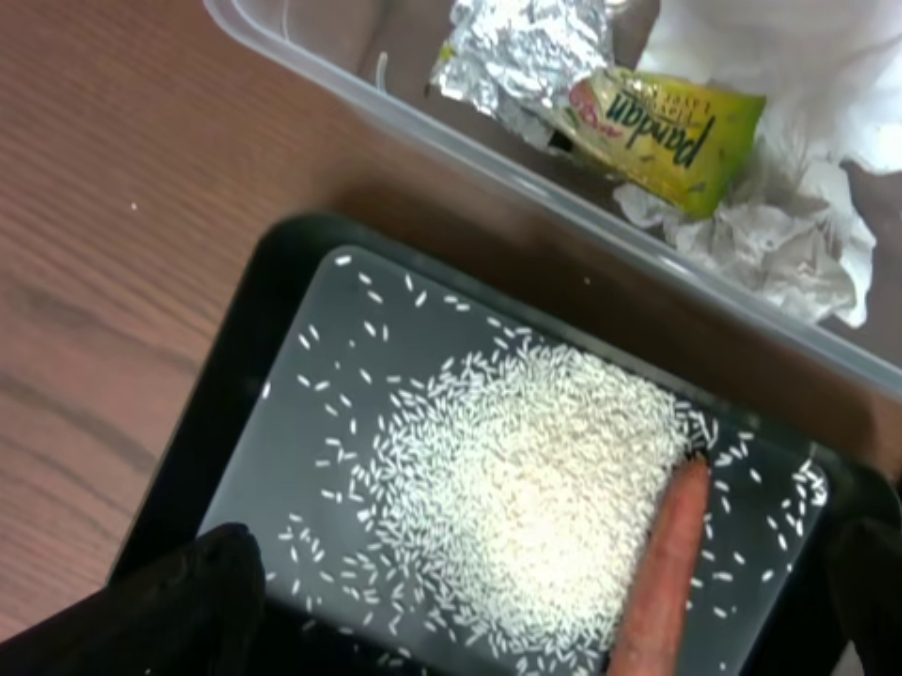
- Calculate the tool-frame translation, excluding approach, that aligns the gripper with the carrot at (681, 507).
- right: 2.3 inches, down: 4.0 inches
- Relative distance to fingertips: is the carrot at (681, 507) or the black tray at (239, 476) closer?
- closer: the carrot
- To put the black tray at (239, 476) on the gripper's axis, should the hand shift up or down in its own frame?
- down
